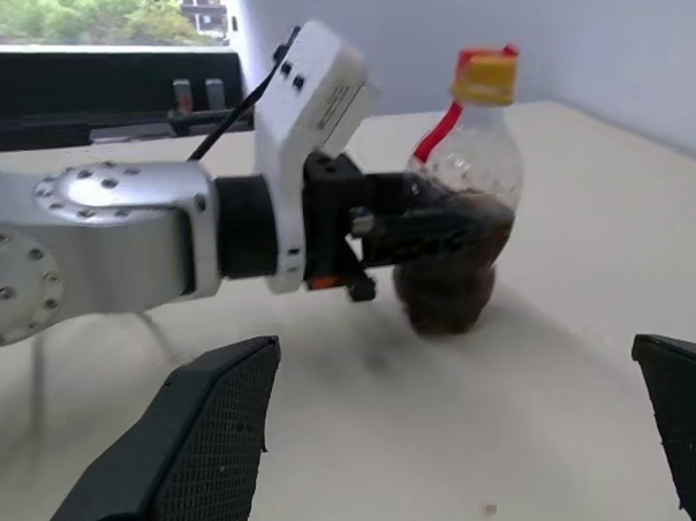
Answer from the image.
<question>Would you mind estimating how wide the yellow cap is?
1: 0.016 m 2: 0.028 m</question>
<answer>2</answer>
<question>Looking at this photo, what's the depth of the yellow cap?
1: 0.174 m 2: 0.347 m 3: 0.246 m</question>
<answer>3</answer>
